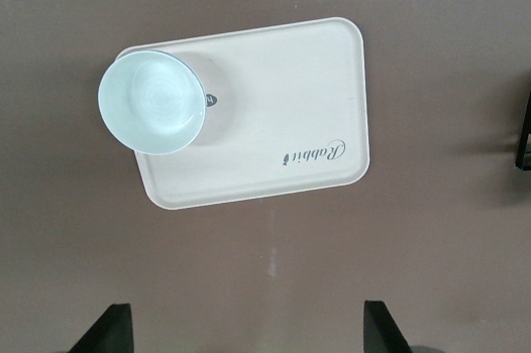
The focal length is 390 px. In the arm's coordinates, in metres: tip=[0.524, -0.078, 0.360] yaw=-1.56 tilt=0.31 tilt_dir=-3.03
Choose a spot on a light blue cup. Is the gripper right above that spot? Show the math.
Light blue cup: pixel (151, 96)
Spot straight below the gripper: (256, 101)
Offset right in the picture: about -0.127 m
Offset up in the picture: about 0.015 m
Picture right, in the arm's axes = (cos(yaw), sin(yaw)) = (cos(-1.56), sin(-1.56)) = (0.011, -1.000)
Picture up, in the arm's axes = (-sin(yaw), cos(yaw)) = (1.000, 0.011)
Move = offset right * picture right + offset up * picture up = -0.127 * (0.011, -1.000) + 0.015 * (1.000, 0.011) = (0.014, 0.127) m
New position = tip + move = (0.524, -0.078) + (0.014, 0.127) = (0.538, 0.049) m
Distance to move = sqrt(0.014^2 + 0.127^2) = 0.128 m
Lined up (within 0.02 m)? 0.128 >= 0.02, so no
